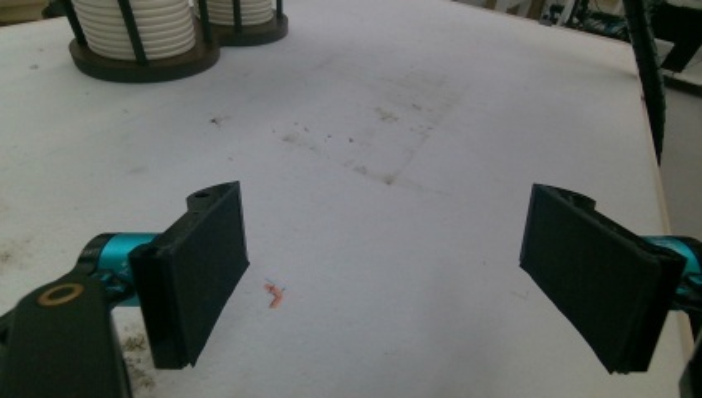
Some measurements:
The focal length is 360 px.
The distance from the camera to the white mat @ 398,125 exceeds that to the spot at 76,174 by 7.2 centimetres.
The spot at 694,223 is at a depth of 129.7 centimetres.
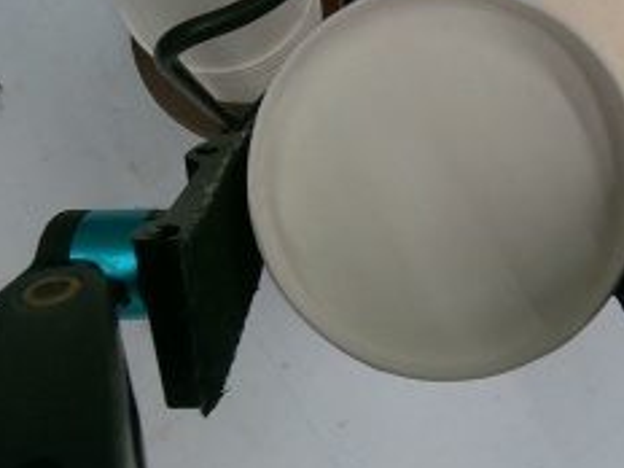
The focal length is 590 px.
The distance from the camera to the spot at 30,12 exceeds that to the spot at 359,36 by 19.8 centimetres.
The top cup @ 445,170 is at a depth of 9.4 centimetres.
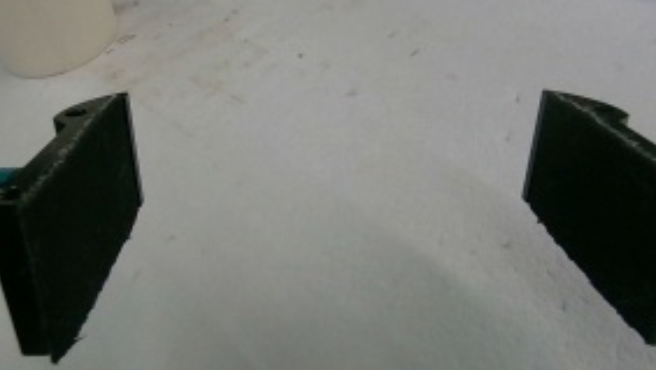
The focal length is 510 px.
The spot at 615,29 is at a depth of 19.5 centimetres.
